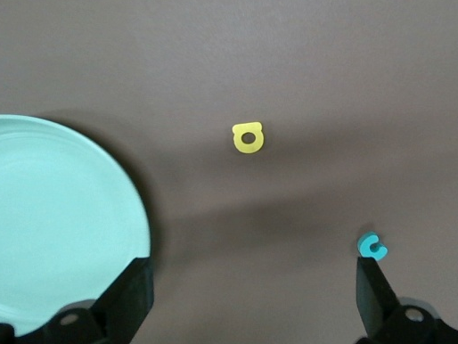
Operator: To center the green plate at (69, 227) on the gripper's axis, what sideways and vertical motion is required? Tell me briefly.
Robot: Go 162 millimetres to the left and 26 millimetres down.
